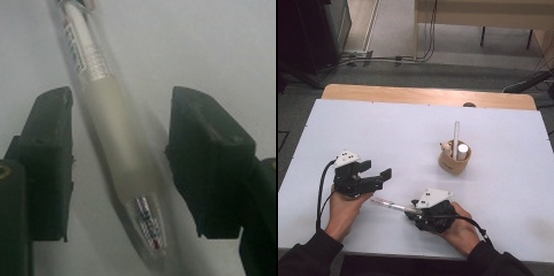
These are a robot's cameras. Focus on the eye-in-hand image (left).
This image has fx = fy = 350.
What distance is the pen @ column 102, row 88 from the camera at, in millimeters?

107

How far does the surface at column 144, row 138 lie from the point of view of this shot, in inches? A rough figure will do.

4

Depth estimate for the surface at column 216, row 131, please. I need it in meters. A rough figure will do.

0.07

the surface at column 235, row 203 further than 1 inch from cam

Yes.

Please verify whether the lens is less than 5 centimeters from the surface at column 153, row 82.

No.

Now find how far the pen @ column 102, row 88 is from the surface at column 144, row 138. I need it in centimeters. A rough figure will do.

2

